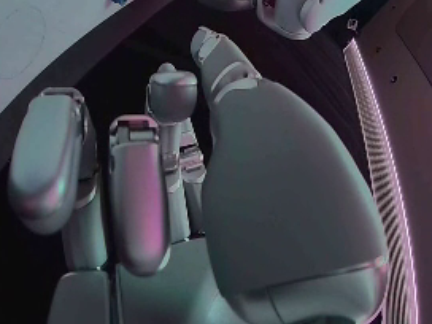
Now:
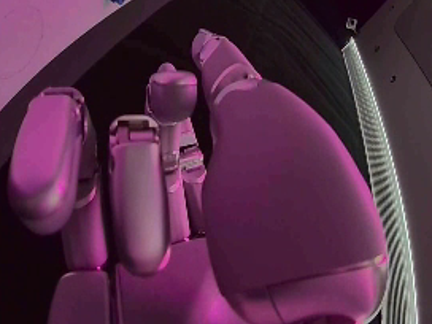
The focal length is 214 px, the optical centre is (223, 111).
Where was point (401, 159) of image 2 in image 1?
[401, 158]
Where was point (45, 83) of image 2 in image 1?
[45, 83]
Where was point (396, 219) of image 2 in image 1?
[396, 216]
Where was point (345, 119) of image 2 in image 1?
[346, 119]
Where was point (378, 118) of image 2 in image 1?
[379, 116]
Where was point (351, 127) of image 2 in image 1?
[352, 127]
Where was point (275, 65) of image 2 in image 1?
[275, 65]
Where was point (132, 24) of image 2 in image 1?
[134, 25]
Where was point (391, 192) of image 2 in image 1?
[391, 189]
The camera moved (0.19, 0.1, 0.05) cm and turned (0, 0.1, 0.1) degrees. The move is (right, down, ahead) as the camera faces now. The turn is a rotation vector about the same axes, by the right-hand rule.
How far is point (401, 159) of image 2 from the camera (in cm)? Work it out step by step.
Same point in image 1: (401, 158)
Lens distortion: too large to triangulate
Depth by eye ~ 139.4 cm
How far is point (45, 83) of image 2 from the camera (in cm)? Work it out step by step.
Same point in image 1: (45, 83)
Lens distortion: too large to triangulate
Depth by eye ~ 22.2 cm
